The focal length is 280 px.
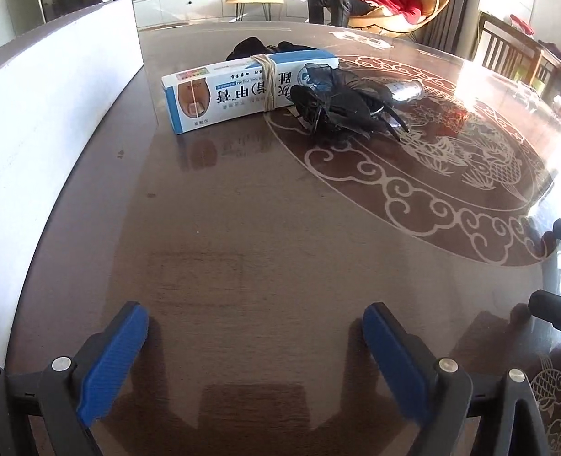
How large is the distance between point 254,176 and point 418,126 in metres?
0.18

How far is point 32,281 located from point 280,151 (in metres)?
0.19

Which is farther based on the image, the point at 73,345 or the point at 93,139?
the point at 93,139

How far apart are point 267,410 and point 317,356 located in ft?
0.11

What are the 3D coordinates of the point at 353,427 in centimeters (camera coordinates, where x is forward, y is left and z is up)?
(9.6, -3.3, -8.5)

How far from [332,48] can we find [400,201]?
1.027 feet

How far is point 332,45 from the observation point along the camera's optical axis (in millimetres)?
371

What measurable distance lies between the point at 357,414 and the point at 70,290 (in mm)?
157

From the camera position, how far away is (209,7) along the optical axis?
6.532ft

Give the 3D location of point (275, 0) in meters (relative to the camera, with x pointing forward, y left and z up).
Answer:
(1.854, -0.014, 1.947)

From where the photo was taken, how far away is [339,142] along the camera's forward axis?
8.17 inches

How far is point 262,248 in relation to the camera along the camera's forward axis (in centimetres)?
14.7

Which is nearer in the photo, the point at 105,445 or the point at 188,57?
the point at 105,445

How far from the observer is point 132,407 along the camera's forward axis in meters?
0.09

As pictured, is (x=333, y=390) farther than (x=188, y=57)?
No

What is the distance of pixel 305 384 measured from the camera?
0.11m

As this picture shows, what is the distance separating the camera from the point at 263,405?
10.1 cm

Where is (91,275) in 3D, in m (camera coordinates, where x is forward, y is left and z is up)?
(0.128, 0.103, -0.026)

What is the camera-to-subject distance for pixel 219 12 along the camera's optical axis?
80.09 inches

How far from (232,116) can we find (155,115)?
7.4 cm

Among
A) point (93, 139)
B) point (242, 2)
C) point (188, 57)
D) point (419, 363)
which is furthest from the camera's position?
point (242, 2)

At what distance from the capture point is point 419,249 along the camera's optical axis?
0.15m

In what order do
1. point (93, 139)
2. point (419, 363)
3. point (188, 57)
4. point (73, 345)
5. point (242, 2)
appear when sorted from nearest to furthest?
point (419, 363) < point (73, 345) < point (93, 139) < point (188, 57) < point (242, 2)
